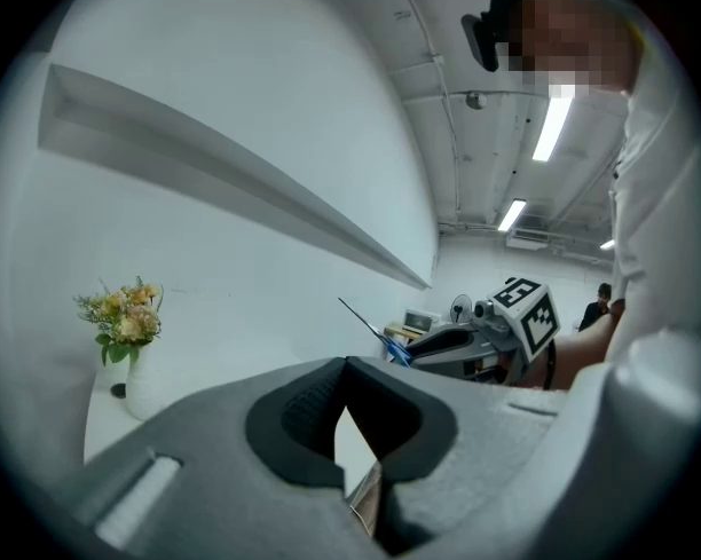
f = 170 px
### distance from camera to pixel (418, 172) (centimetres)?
About 192.6cm from the camera.

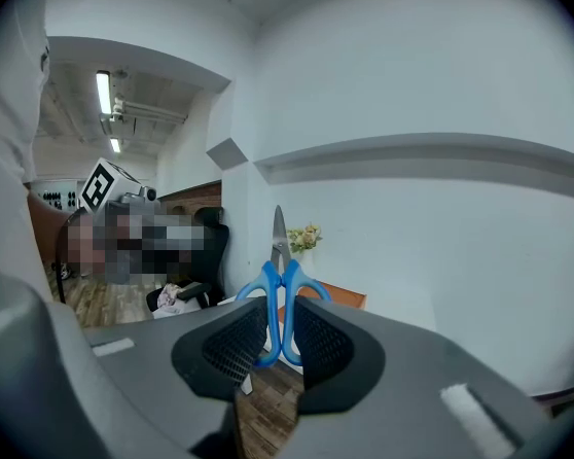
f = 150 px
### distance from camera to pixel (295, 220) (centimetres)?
About 105.5cm from the camera.

